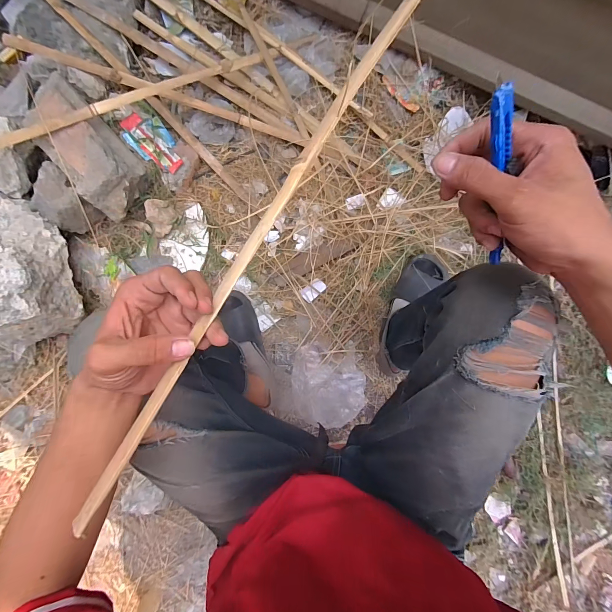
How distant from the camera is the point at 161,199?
32.12 inches

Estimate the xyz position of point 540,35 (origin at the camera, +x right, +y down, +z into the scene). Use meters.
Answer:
(0.540, -0.623, 0.699)

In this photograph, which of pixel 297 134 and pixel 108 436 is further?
pixel 297 134

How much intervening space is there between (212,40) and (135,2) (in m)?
0.24

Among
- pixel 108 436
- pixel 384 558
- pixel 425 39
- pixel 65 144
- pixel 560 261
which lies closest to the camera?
pixel 560 261

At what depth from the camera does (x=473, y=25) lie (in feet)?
2.43

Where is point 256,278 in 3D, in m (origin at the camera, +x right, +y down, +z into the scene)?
(-0.136, -0.075, 0.839)

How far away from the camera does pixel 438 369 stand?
1.102 ft

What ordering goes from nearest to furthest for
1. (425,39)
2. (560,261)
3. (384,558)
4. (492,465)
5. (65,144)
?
(560,261) < (384,558) < (492,465) < (65,144) < (425,39)

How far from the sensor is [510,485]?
75.4 centimetres

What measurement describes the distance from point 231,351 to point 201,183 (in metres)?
0.51

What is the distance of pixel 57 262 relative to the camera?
71.1 cm

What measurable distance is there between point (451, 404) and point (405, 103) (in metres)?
0.86

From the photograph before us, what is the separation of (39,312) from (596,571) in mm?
1442

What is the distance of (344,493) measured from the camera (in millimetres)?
406

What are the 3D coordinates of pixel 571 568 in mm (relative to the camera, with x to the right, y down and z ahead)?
(641, 633, 733)

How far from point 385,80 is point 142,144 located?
0.70m

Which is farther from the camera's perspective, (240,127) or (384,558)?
(240,127)

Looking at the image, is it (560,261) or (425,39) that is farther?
(425,39)

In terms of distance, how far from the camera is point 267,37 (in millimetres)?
822

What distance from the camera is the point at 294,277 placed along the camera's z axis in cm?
81.3

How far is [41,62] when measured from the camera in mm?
763

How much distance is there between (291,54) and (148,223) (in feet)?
1.99
